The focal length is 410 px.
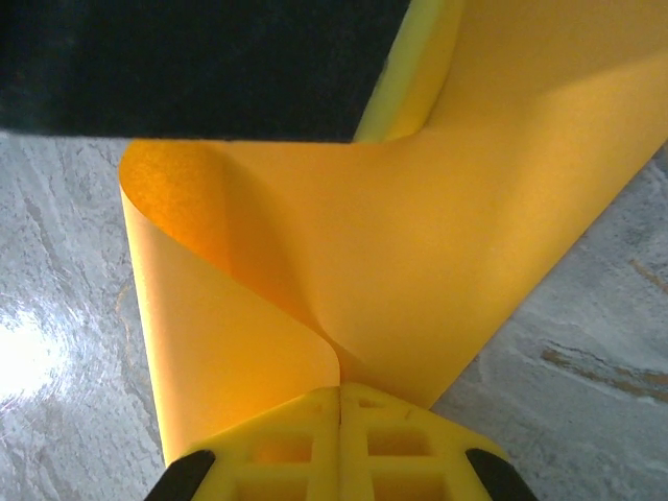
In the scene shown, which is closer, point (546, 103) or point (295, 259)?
point (546, 103)

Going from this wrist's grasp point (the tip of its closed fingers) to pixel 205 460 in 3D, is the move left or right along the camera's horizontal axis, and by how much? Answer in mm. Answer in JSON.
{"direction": "left", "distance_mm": 21}

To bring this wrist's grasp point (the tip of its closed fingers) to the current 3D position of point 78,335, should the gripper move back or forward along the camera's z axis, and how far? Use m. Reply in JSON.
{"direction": "forward", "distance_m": 0.044}

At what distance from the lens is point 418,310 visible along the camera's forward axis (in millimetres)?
87

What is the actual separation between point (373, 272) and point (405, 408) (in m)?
0.03

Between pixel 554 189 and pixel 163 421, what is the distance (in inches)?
4.39

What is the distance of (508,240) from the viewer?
7.9cm

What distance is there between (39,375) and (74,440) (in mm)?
28

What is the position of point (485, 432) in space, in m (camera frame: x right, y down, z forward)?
(0.031, 0.037, 0.083)

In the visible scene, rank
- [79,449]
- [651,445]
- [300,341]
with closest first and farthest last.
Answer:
[651,445] < [300,341] < [79,449]

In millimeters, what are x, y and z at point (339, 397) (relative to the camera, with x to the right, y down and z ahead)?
(1, 30, 83)

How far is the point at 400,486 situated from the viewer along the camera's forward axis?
0.06 metres

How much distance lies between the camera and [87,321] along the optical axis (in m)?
0.14

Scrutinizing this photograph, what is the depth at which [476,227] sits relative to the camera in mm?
82

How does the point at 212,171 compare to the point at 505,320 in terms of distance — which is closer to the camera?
the point at 505,320

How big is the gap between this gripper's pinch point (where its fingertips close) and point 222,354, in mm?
31

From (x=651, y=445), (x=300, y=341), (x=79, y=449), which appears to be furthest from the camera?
(x=79, y=449)

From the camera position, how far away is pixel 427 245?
86 mm

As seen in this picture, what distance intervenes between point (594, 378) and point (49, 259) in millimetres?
164

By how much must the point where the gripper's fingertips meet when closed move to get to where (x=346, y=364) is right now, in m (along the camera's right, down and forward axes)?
(0.001, -0.009, 0.001)

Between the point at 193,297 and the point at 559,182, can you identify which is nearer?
the point at 559,182

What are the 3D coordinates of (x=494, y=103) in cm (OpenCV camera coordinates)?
(3.1, -2.9, 7.9)

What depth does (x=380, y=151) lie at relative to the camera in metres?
0.09

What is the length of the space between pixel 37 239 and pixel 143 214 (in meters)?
0.07

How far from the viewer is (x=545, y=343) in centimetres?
7.8

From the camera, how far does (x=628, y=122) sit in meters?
0.07

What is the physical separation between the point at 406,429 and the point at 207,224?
0.07m
